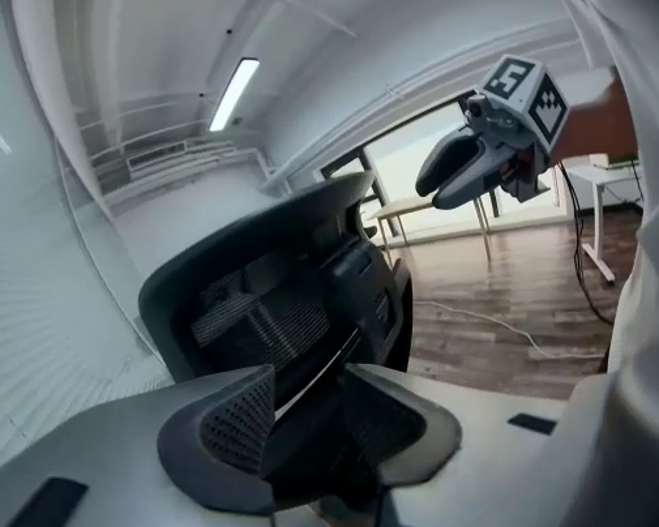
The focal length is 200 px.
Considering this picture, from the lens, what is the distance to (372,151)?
2974 millimetres

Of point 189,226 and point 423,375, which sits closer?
point 423,375

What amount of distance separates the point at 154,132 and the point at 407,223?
412.7 cm

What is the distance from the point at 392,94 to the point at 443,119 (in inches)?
30.31

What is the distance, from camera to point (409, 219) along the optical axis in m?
3.176

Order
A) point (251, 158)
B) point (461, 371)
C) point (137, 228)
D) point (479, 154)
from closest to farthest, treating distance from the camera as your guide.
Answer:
1. point (479, 154)
2. point (461, 371)
3. point (137, 228)
4. point (251, 158)

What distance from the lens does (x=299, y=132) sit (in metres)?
3.007

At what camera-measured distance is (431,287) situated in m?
1.881

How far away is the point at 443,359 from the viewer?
1132mm

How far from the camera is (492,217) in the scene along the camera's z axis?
7.863ft

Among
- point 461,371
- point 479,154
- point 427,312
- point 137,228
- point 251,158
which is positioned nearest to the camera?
point 479,154

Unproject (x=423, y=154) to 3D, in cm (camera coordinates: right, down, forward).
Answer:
(140.1, -160.1, 258.7)

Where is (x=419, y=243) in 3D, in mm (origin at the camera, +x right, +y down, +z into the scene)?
(1422, -321, 2990)

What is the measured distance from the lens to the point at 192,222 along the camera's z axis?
2832 mm

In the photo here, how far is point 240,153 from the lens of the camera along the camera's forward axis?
3.144 metres

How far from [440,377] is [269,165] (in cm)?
424.2

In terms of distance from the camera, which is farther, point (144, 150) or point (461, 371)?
point (144, 150)

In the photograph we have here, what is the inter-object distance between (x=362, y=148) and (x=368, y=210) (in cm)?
109.3

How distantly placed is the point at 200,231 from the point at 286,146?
2.180m

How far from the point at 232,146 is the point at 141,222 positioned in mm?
2059

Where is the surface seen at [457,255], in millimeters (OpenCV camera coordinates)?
(1548, -108, 2189)

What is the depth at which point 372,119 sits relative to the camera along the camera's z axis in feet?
8.300
